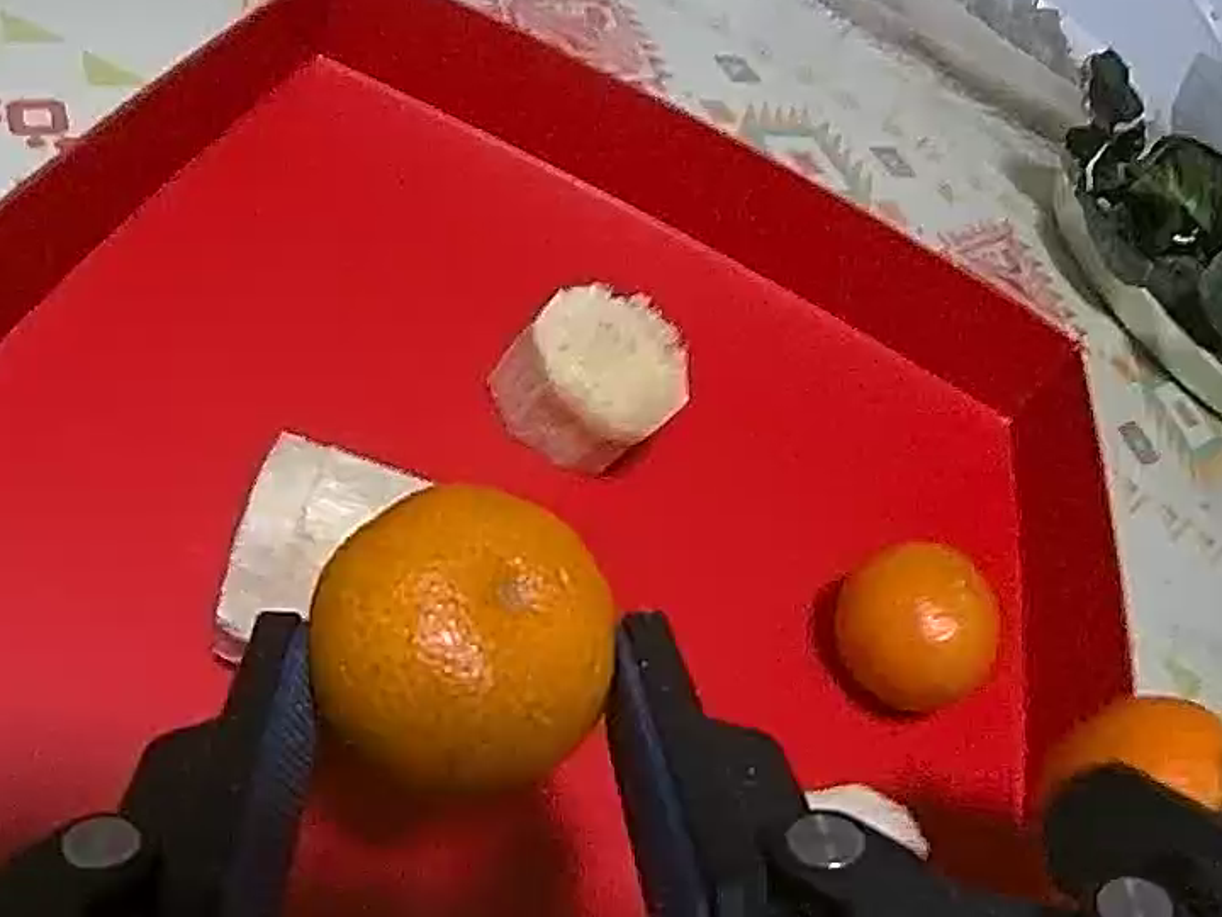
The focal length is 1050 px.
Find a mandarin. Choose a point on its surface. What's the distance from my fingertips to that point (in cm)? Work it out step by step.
Where the fingertips would meet: pixel (461, 642), depth ≈ 13.1 cm
Mandarin: pixel (465, 635), depth ≈ 10.2 cm
Ahead = object depth − fingertip depth = 10.2 − 13.1 = -2.9 cm
Right of the fingertips ≈ 0.0 cm
Down from the fingertips ≈ -0.8 cm
Total distance = √(ahead² + right² + down²) = √((-2.9)² + 0.0² + (-0.8)²) = 3.0 cm
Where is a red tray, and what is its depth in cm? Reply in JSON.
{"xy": [63, 308], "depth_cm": 19.2}
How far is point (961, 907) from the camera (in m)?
0.072
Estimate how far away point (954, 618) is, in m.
0.178
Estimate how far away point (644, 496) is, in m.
0.211
